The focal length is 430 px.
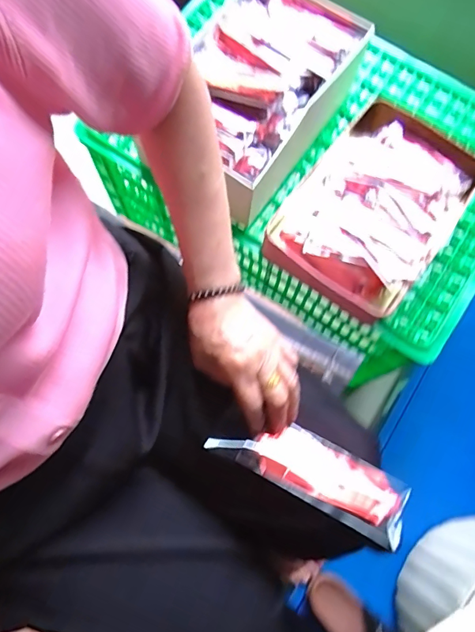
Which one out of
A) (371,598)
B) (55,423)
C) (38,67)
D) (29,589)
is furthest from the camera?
(371,598)

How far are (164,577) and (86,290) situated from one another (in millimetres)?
263

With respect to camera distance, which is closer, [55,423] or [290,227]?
[55,423]

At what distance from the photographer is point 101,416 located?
1.141 feet

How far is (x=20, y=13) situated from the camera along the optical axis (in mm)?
205

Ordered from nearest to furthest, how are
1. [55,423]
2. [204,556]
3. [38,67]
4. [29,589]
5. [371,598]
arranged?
1. [38,67]
2. [55,423]
3. [29,589]
4. [204,556]
5. [371,598]

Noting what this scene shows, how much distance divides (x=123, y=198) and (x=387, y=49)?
1.757ft

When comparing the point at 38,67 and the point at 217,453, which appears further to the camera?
the point at 217,453

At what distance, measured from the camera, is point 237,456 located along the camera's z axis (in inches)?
15.13

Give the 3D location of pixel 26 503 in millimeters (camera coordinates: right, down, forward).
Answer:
(-164, 146, 331)

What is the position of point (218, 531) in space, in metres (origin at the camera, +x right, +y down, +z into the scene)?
(-0.019, 0.217, 0.429)

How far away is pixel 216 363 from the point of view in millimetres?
374

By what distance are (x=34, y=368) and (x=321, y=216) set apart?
17.36 inches

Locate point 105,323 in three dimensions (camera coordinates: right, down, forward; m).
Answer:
(-0.102, 0.006, 0.329)

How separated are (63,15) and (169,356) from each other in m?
0.272

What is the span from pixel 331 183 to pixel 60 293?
1.551ft

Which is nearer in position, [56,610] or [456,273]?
[56,610]

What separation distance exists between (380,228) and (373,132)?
201 millimetres

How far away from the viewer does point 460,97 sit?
70.2 cm

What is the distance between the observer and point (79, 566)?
36.0cm

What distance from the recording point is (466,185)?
0.635 meters

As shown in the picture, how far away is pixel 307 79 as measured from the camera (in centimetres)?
58.3

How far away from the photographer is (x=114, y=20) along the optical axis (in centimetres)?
25.8
